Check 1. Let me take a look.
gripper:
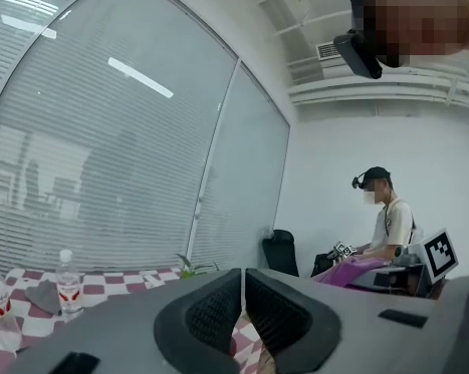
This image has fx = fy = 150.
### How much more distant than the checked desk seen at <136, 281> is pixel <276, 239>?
Relative to the checked desk seen at <136, 281>, pixel <276, 239> is further back by 3.3 ft.

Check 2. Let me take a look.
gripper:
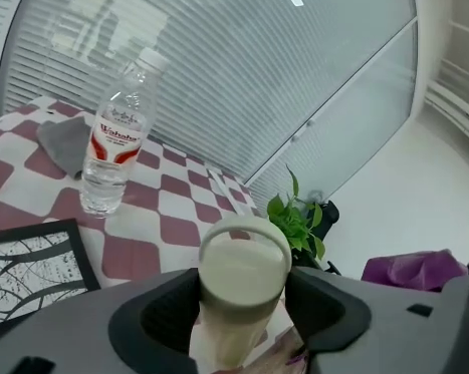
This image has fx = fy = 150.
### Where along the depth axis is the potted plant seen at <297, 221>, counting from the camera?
The z-distance from the camera to the potted plant seen at <297, 221> is 1.2 ft.

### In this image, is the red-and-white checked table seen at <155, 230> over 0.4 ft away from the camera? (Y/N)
Y

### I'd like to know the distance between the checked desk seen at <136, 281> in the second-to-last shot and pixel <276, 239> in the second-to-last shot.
The checked desk seen at <136, 281> in the second-to-last shot and pixel <276, 239> in the second-to-last shot sit about 4.4 ft from each other.

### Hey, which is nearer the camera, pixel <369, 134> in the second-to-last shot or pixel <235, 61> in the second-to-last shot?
Of the two, pixel <369, 134> in the second-to-last shot and pixel <235, 61> in the second-to-last shot, the one nearest the camera is pixel <235, 61> in the second-to-last shot.

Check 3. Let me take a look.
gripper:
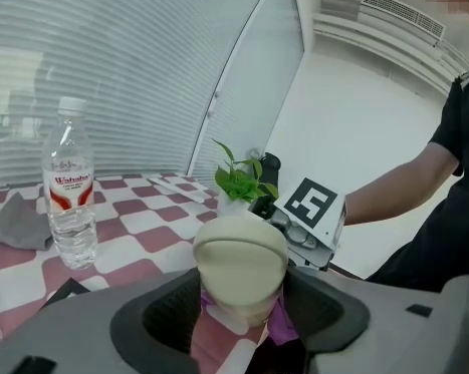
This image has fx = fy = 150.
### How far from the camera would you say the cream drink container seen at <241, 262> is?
In this image, the depth of the cream drink container seen at <241, 262> is roughly 0.3 ft.

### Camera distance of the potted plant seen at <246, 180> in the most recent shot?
The potted plant seen at <246, 180> in the most recent shot appears at a camera distance of 1.4 ft.

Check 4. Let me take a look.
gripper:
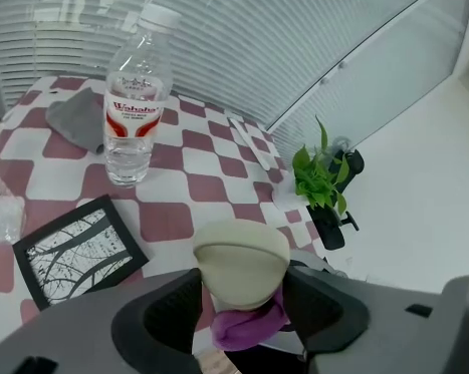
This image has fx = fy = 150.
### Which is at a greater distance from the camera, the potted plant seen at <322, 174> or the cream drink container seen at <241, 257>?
Of the two, the potted plant seen at <322, 174> and the cream drink container seen at <241, 257>, the farther is the potted plant.

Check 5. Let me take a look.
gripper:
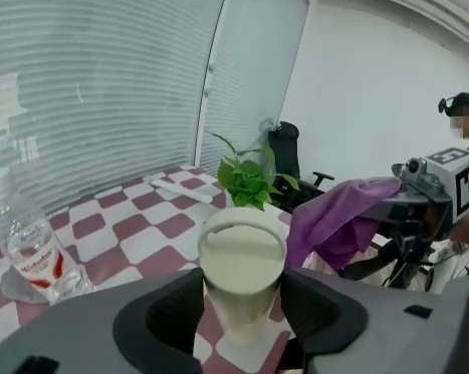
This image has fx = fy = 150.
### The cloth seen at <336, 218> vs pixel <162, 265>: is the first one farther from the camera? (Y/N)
N

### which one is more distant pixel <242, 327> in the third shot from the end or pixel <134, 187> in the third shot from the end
Of pixel <242, 327> in the third shot from the end and pixel <134, 187> in the third shot from the end, the one farther from the camera is pixel <134, 187> in the third shot from the end.

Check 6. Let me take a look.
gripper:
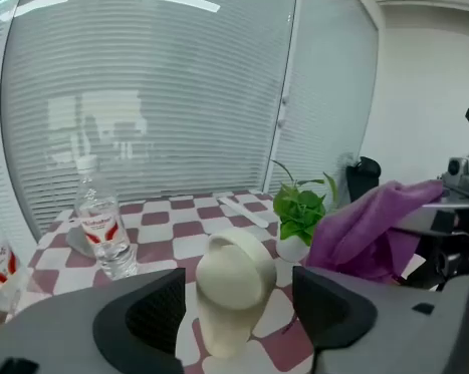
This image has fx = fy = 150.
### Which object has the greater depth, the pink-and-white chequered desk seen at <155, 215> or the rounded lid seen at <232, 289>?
Comparing how far the pink-and-white chequered desk seen at <155, 215> and the rounded lid seen at <232, 289> are from the camera, the farther is the pink-and-white chequered desk.

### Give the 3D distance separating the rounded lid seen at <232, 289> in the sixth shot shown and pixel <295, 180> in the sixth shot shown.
Between the rounded lid seen at <232, 289> in the sixth shot shown and pixel <295, 180> in the sixth shot shown, the distance is 2.9 ft.

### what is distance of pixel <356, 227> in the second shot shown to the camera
The image puts pixel <356, 227> in the second shot shown at a depth of 4.1 ft.

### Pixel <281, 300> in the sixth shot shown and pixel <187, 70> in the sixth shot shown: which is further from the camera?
In terms of distance to the camera, between pixel <281, 300> in the sixth shot shown and pixel <187, 70> in the sixth shot shown the larger belongs to pixel <187, 70> in the sixth shot shown.

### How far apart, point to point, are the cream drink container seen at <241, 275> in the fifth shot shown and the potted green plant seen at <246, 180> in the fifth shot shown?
The potted green plant seen at <246, 180> in the fifth shot shown lies at a distance from the cream drink container seen at <241, 275> in the fifth shot shown of about 0.9 ft.

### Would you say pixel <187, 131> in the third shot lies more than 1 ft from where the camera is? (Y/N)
Y

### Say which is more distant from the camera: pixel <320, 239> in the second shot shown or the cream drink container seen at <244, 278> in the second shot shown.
Out of pixel <320, 239> in the second shot shown and the cream drink container seen at <244, 278> in the second shot shown, the one further from the camera is pixel <320, 239> in the second shot shown.

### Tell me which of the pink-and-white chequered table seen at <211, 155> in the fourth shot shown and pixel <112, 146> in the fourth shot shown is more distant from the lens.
Of the pink-and-white chequered table seen at <211, 155> in the fourth shot shown and pixel <112, 146> in the fourth shot shown, the camera is farther from the pink-and-white chequered table seen at <211, 155> in the fourth shot shown.

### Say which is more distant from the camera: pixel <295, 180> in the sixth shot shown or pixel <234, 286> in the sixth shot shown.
Of pixel <295, 180> in the sixth shot shown and pixel <234, 286> in the sixth shot shown, the more remote from the camera is pixel <295, 180> in the sixth shot shown.

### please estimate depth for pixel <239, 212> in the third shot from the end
The depth of pixel <239, 212> in the third shot from the end is 1.1 ft.

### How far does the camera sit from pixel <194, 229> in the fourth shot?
Pixel <194, 229> in the fourth shot sits 0.8 ft from the camera.

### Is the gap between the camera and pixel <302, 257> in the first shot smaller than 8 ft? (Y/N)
Y

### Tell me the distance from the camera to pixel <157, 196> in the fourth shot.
Pixel <157, 196> in the fourth shot is at a depth of 0.8 ft.

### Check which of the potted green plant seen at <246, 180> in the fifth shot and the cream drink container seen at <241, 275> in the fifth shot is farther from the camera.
Of the potted green plant seen at <246, 180> in the fifth shot and the cream drink container seen at <241, 275> in the fifth shot, the more distant from the viewpoint is the potted green plant.

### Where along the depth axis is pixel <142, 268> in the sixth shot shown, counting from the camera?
Pixel <142, 268> in the sixth shot shown has a depth from the camera of 0.9 ft.

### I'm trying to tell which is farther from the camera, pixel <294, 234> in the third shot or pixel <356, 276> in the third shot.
Between pixel <294, 234> in the third shot and pixel <356, 276> in the third shot, the one lying at greater depth is pixel <356, 276> in the third shot.

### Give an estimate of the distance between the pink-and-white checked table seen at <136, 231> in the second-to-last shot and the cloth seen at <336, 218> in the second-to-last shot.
The vector from the pink-and-white checked table seen at <136, 231> in the second-to-last shot to the cloth seen at <336, 218> in the second-to-last shot has a length of 1.3 ft.

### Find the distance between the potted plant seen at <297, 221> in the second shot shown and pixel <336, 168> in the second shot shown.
As the crow flies, the potted plant seen at <297, 221> in the second shot shown to pixel <336, 168> in the second shot shown is 3.4 ft.

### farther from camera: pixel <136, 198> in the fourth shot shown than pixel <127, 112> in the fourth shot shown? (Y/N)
Y

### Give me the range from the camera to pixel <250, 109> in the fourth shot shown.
Along the camera's viewing axis, pixel <250, 109> in the fourth shot shown is 2.0 ft out.

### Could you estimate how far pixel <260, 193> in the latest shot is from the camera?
By my estimate, pixel <260, 193> in the latest shot is 2.3 ft from the camera.

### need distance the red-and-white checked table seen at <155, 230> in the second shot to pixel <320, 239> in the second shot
distance from the red-and-white checked table seen at <155, 230> in the second shot to pixel <320, 239> in the second shot is roughly 5.5 ft

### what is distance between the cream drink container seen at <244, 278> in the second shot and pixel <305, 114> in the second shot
Straight-line distance, the cream drink container seen at <244, 278> in the second shot to pixel <305, 114> in the second shot: 2.5 ft.

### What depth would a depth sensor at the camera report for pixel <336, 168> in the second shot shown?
The camera is separated from pixel <336, 168> in the second shot shown by 3.6 ft.

